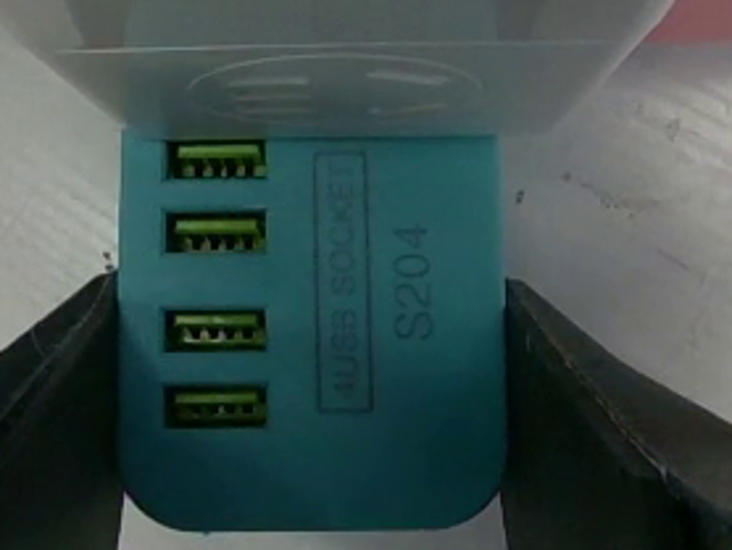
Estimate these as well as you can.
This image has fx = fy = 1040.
**Can you tell me whether the spot at pixel column 670, row 546 or the teal plastic power strip seen at column 383, row 296 is closer to the camera?**
The spot at pixel column 670, row 546

**Tell me which of the spot at pixel column 641, row 309 and the spot at pixel column 464, row 143 sits nearer to the lens.**
The spot at pixel column 464, row 143

**Depth reading at the spot at pixel column 143, row 40?**
~0.086 meters

**Give me the range from the camera to the spot at pixel column 630, row 225.**
~0.169 meters

**So is the spot at pixel column 340, row 425 further from the camera than 0.3 meters, would you say?**
No

